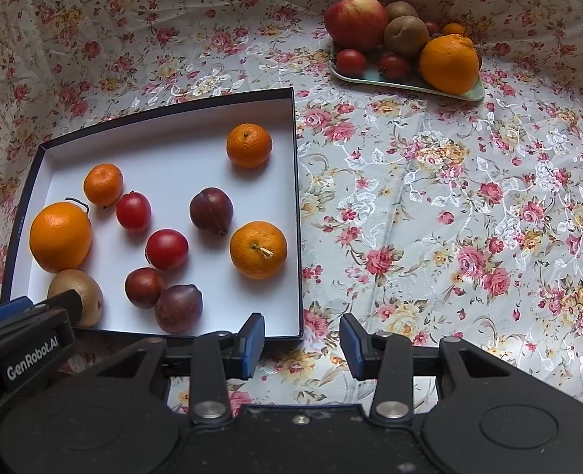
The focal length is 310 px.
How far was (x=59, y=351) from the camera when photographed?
0.287ft

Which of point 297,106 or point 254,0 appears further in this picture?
point 254,0

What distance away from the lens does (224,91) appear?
322mm

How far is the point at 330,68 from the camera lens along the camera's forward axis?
32.2 centimetres

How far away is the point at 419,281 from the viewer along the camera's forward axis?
22.5 centimetres

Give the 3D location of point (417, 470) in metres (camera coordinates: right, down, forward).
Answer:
(0.021, 0.039, 0.038)

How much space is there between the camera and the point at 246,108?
27.4 cm

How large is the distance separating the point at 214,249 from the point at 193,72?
25.1 cm

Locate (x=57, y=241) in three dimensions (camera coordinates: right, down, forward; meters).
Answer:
(-0.204, 0.003, 0.214)

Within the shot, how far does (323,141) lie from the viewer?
0.281 m

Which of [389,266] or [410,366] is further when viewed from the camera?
[389,266]

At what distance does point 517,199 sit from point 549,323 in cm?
12.1

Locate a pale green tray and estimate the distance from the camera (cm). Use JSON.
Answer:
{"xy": [411, 82], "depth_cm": 29.7}

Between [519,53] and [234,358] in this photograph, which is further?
[519,53]

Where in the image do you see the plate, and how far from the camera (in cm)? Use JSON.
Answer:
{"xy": [471, 95], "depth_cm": 27.9}

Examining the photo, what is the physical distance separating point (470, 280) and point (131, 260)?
0.959 feet

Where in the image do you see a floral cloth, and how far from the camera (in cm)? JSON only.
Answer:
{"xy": [440, 203], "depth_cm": 24.7}

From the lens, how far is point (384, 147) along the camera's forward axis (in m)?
0.272

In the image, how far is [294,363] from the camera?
0.678 ft

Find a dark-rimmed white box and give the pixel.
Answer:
[294,203]

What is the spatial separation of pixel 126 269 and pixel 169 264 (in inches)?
2.23
